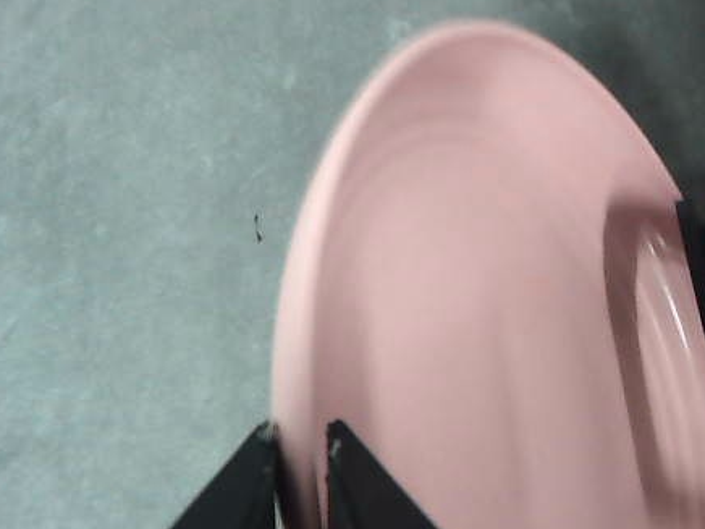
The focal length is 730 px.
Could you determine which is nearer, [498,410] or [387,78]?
[387,78]

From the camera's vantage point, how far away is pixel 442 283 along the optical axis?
0.574 ft

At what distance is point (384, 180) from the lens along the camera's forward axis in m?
0.17

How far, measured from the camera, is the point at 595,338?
227mm

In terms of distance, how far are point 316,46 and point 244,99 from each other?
0.05 metres

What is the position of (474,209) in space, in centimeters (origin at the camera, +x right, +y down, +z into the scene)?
(3.1, -1.4, 19.1)

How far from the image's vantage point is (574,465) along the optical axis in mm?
211

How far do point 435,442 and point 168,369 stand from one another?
0.26 meters

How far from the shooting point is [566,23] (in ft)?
1.09

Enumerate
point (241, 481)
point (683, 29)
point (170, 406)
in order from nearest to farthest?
point (241, 481), point (683, 29), point (170, 406)

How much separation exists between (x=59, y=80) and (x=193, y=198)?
172mm

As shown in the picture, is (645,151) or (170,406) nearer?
(645,151)

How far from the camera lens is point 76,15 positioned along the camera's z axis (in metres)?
0.51

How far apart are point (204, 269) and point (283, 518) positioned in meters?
0.30

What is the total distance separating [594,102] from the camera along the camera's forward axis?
0.22m

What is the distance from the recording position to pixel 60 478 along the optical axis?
416mm

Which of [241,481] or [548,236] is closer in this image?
[241,481]

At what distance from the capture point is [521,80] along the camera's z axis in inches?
7.96

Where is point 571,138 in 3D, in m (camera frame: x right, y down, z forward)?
(0.063, -0.036, 0.217)

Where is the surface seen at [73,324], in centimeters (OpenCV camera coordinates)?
(-17.1, 3.7, 44.2)

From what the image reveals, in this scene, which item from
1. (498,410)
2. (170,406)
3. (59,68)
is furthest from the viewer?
(59,68)

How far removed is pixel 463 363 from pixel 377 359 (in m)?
0.03

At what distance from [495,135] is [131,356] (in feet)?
0.93
